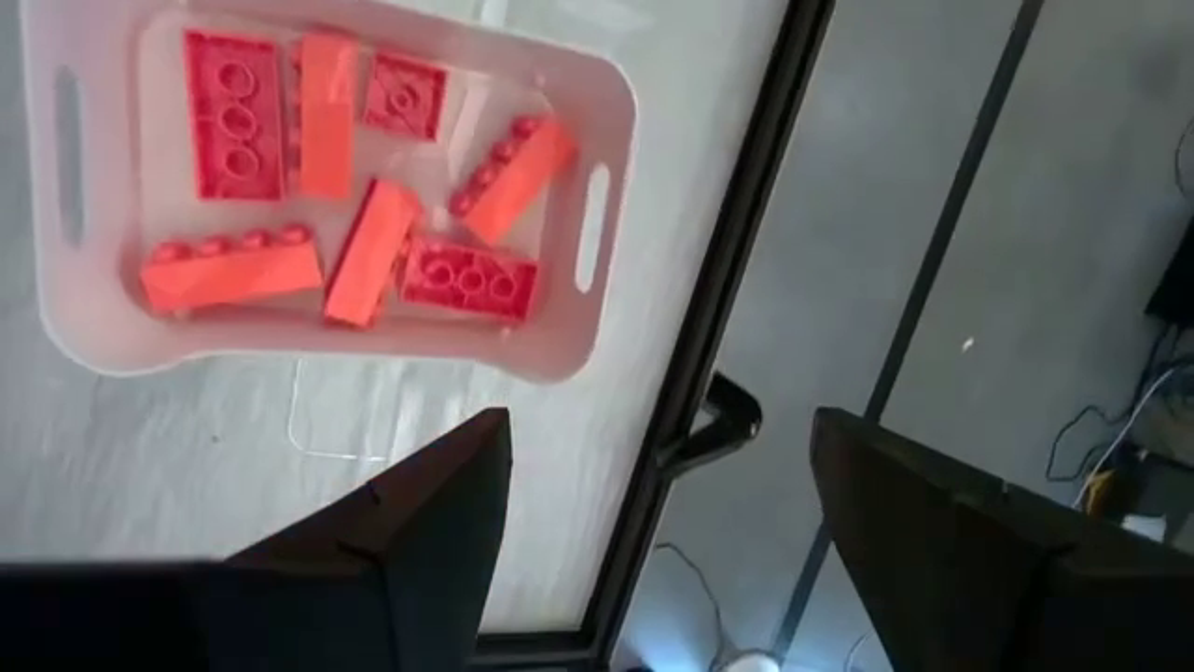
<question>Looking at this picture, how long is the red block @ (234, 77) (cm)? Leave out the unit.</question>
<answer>6.3</answer>
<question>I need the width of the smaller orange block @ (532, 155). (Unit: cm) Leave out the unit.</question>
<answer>2.9</answer>
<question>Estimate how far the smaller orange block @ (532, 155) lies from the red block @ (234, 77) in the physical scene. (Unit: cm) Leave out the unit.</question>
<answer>12.5</answer>
